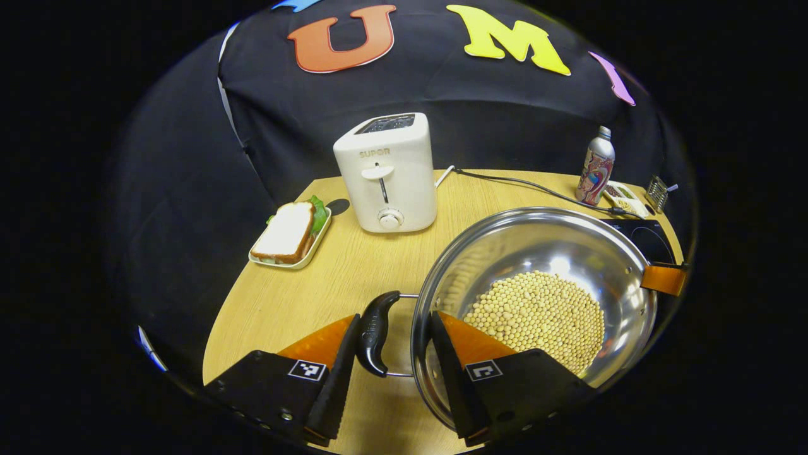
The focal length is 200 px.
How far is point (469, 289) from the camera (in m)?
0.190
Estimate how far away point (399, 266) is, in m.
0.260
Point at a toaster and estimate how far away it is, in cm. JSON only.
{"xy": [382, 150], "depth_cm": 21.0}
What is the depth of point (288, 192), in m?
0.597
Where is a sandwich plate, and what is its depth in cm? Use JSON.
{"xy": [301, 264], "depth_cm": 26.6}
